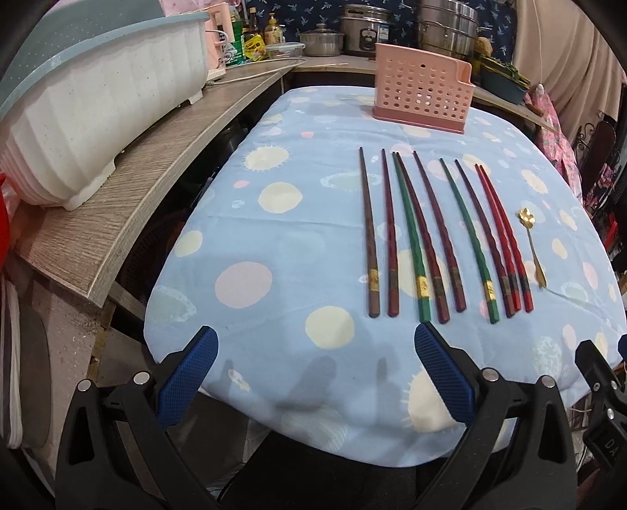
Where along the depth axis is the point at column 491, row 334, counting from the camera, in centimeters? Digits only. 15.3
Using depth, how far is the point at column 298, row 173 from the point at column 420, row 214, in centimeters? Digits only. 15.0
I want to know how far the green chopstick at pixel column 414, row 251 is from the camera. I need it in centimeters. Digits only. 20.4
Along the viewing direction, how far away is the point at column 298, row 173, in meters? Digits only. 0.281
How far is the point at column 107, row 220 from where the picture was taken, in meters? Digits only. 0.160
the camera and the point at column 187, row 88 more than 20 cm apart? Yes.
